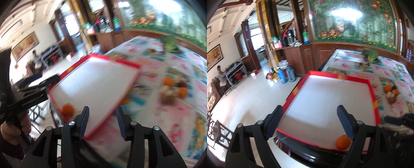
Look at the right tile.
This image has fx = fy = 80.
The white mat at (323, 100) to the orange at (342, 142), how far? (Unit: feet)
0.5
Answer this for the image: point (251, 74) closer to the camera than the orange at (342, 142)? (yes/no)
no
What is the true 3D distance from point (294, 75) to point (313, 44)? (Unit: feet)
2.5
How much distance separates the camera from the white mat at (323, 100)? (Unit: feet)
0.8
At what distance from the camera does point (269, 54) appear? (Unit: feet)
5.7
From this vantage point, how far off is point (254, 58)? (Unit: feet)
8.6
